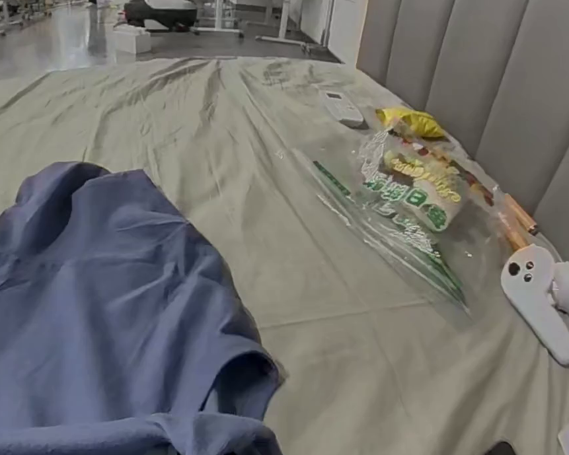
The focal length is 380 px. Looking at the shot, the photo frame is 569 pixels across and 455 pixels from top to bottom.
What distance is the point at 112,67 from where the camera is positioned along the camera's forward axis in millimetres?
757

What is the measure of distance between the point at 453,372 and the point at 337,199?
223mm

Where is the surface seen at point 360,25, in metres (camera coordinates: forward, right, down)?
(0.906, 0.220, -0.528)

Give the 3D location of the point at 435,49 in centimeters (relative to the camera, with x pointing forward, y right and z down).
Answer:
(66.6, 30.6, -35.0)

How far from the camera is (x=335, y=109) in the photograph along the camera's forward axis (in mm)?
652

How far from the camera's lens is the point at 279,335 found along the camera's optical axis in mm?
276

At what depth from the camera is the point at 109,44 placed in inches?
116.07

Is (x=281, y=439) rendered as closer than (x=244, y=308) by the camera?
Yes

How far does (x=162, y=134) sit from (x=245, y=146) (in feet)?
0.385

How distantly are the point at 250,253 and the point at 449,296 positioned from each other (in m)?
0.200

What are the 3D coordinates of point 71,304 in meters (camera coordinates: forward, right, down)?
(0.251, -0.163, 0.056)

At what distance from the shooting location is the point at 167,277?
0.952 feet

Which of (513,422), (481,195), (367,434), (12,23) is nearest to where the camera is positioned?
(367,434)

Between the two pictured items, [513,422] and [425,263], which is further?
[425,263]

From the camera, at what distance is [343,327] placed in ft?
0.968

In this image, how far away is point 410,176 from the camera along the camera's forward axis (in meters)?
0.416

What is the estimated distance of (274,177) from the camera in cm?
44.9

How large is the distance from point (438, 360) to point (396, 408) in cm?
6.5

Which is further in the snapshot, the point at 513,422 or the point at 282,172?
the point at 282,172

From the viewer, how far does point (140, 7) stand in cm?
315.0

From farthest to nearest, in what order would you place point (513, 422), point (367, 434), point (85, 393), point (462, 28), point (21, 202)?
1. point (462, 28)
2. point (21, 202)
3. point (513, 422)
4. point (367, 434)
5. point (85, 393)

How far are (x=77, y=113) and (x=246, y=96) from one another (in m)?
0.294

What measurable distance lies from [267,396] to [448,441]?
14.1cm
